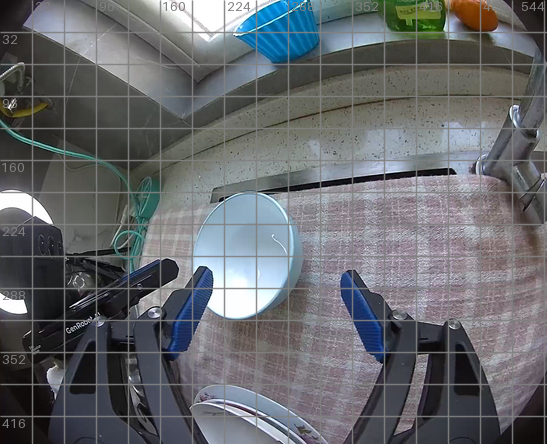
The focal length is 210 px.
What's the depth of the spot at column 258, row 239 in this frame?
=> 20.2 centimeters
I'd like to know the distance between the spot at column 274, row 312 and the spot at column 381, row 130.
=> 24.4 centimeters
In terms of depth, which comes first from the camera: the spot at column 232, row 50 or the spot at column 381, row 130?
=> the spot at column 381, row 130
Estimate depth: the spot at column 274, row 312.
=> 19.6 centimeters
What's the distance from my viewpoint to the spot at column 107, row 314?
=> 10.7 centimeters
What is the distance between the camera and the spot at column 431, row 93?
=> 17.9 centimeters
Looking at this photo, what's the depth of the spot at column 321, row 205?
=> 20.6 centimeters
